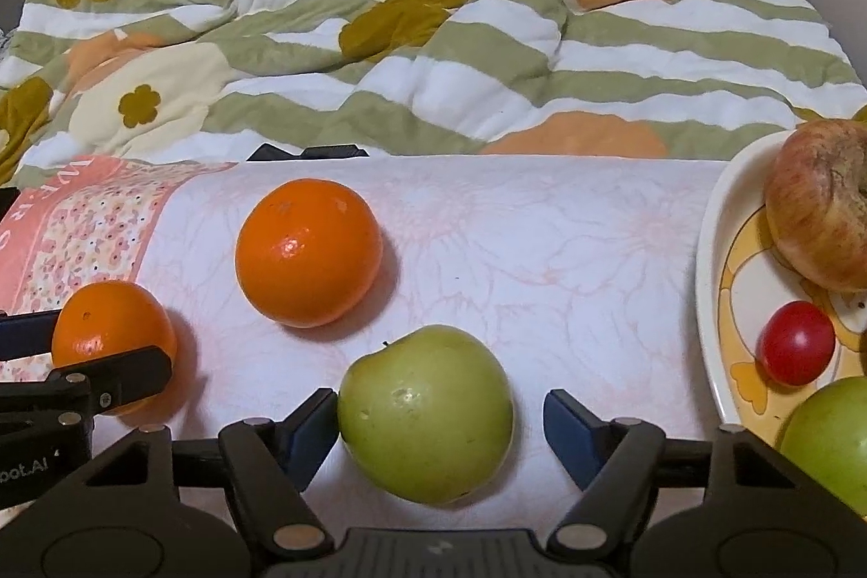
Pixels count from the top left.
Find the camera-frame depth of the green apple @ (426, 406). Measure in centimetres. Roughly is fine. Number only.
13
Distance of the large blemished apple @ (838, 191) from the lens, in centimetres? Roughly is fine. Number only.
13
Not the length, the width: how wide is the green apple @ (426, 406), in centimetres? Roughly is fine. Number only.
5
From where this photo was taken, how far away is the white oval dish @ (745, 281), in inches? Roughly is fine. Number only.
7
